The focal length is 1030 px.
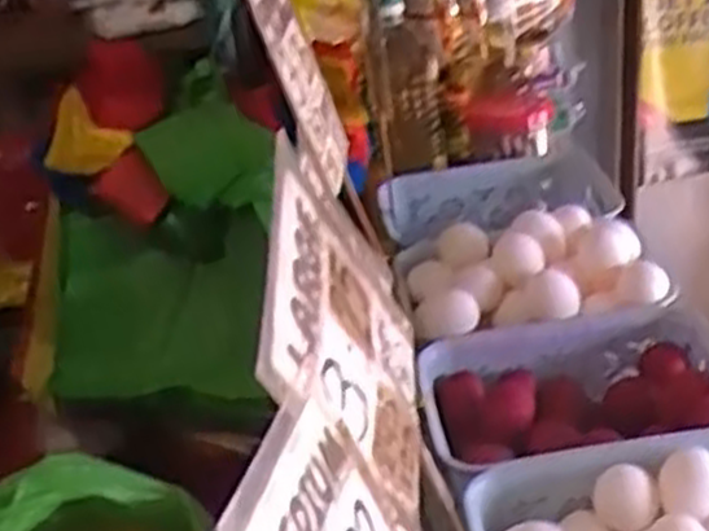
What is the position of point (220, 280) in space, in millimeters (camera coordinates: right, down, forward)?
(-154, 17, 1203)

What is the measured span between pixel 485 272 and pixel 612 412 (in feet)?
0.547

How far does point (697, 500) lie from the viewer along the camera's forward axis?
68.5 cm

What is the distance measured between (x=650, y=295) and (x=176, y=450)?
59.9cm

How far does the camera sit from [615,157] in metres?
1.727

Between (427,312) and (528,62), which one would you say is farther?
(528,62)

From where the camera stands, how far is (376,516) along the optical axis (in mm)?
474

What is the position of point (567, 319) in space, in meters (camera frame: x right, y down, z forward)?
(0.189, 0.048, 0.905)

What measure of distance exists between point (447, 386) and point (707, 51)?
105.1 cm

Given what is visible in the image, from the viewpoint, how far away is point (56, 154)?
1.167 meters

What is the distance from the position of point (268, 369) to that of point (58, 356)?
994 mm

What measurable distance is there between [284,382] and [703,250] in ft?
5.432

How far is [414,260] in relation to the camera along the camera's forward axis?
105.0 centimetres

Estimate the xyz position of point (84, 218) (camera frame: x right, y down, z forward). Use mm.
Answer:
(-310, -54, 1205)

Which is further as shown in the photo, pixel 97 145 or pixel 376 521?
pixel 97 145

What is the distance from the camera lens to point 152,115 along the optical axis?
1169mm

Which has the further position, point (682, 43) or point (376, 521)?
point (682, 43)

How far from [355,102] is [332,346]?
77.7 cm

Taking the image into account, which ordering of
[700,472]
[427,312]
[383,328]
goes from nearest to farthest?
[383,328] < [700,472] < [427,312]

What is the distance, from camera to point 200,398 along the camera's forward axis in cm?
113.8

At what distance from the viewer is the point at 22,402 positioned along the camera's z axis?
1456mm

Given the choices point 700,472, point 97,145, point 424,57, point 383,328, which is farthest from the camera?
point 424,57

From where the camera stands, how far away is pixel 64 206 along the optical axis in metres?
1.226
